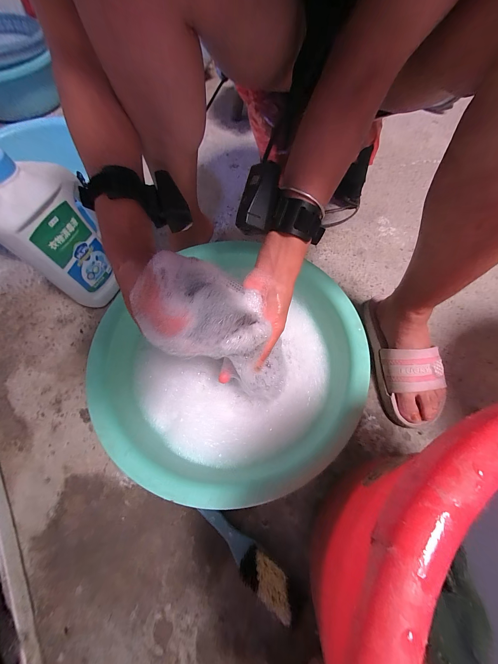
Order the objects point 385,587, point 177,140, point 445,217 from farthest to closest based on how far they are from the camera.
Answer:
point 177,140 > point 445,217 > point 385,587

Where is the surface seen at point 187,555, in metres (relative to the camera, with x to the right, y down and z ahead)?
(-0.087, 0.316, 0.333)

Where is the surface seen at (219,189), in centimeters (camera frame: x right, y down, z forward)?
(-8.3, -40.0, 66.3)

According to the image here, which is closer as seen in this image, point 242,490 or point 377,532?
point 377,532

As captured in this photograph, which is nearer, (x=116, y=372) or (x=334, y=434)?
(x=334, y=434)

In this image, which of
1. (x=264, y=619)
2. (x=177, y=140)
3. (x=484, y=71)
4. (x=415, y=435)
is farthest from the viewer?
(x=415, y=435)

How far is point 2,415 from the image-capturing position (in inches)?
16.56

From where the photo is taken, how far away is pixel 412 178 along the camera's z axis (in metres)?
0.65

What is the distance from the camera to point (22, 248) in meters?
0.35

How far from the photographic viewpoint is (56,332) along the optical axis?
19.38 inches

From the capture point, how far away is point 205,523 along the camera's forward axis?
1.144 feet

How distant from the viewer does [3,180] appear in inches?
12.25

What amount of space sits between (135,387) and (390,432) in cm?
41.0

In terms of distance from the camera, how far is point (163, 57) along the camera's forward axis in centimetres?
19.1

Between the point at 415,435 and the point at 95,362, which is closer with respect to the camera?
the point at 95,362

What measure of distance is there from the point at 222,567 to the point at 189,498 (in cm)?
17.2

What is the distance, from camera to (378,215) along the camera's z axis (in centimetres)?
60.4

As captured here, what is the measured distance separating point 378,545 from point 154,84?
0.36 meters

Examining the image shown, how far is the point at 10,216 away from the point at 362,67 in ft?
1.46

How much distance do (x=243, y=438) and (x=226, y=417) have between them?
37mm

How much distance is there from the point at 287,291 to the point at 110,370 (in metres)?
0.27

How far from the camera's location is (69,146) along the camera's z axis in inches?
30.86

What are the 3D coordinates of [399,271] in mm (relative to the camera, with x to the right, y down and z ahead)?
(336, -134, 526)
